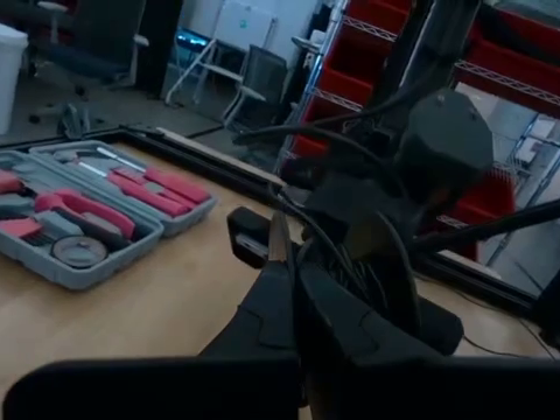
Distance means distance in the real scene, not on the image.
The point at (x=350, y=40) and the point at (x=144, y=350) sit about 180.1 cm from each other.
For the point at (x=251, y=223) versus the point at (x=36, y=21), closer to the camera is the point at (x=251, y=223).
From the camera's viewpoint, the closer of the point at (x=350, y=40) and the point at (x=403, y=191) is the point at (x=403, y=191).
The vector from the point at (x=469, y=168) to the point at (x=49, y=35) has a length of 340.4 cm.
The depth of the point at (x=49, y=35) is 277.4 cm.
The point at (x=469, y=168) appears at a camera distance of 25.2 cm.
